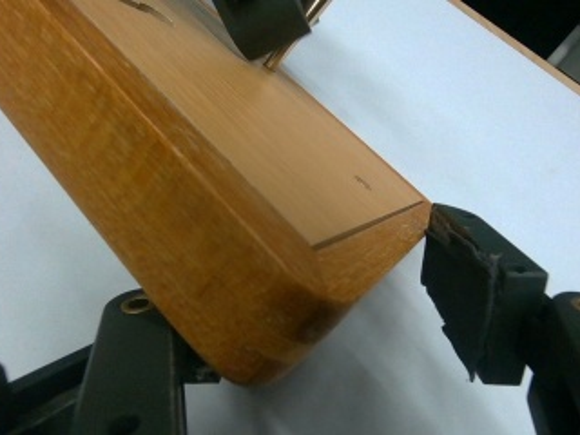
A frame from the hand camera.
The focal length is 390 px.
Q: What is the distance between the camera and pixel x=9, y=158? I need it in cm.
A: 12.9
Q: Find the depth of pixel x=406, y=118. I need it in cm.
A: 21.1
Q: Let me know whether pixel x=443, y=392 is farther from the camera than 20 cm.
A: nope
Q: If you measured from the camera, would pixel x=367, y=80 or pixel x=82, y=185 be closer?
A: pixel x=82, y=185
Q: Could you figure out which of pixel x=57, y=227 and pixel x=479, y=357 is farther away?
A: pixel x=57, y=227
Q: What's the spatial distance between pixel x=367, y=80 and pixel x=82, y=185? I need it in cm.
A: 19.2
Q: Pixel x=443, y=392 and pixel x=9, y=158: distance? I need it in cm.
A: 16.0
